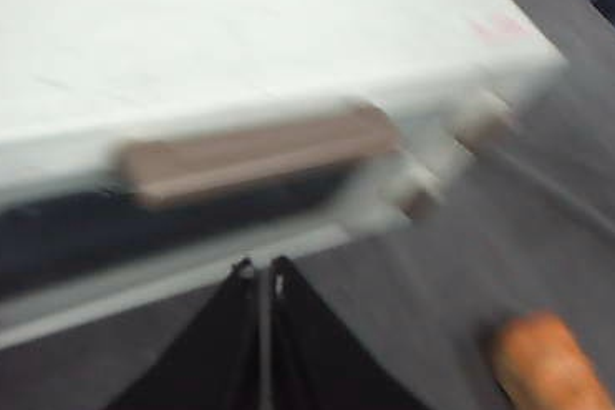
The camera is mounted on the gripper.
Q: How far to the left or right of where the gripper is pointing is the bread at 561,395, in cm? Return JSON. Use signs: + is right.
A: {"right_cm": 19.0}
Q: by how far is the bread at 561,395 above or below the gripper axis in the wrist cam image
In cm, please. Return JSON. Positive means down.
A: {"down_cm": 28.0}
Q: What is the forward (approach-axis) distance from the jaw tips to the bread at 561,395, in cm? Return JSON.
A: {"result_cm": 28.8}
